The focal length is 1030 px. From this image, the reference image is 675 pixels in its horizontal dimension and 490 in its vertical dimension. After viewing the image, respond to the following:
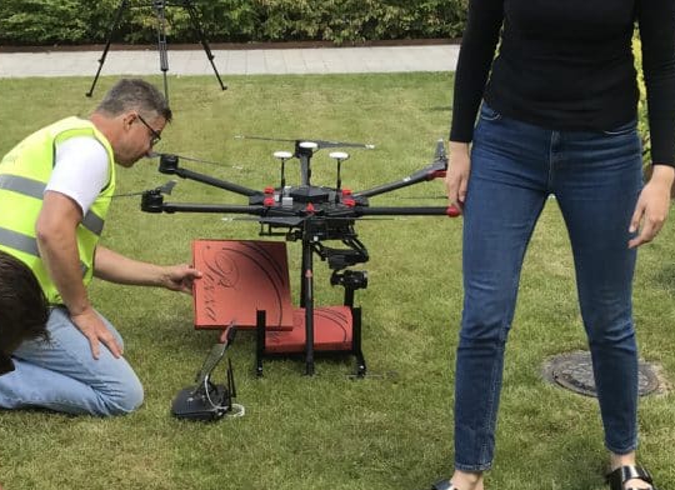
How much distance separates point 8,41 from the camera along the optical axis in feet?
41.8

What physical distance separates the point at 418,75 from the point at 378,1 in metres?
2.61

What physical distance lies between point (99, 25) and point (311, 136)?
5894 mm

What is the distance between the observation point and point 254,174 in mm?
6564

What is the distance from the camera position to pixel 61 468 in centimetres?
305

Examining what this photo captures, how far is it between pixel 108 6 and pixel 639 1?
1079 cm

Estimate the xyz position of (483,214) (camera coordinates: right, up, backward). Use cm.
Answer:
(37, 8, -264)

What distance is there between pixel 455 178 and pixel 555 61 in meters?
0.41

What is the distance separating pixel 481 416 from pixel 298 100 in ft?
21.8

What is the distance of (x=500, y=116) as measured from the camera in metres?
2.62

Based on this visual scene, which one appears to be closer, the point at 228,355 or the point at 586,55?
the point at 586,55

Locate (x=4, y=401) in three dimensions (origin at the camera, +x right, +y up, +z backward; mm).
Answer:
(-1104, -521, -3348)

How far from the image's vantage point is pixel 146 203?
3.62 m

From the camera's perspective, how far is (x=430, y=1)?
12665 mm

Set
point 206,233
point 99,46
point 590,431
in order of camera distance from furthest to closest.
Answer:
point 99,46
point 206,233
point 590,431

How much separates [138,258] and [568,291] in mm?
2045

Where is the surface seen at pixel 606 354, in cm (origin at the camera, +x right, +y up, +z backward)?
(71, -29, -279)

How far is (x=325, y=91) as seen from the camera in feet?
31.2

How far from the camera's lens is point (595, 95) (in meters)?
2.51

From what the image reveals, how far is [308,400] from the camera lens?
352 cm

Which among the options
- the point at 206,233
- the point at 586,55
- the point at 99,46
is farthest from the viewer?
the point at 99,46

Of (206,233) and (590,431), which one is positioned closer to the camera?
(590,431)

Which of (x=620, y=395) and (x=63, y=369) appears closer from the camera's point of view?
(x=620, y=395)
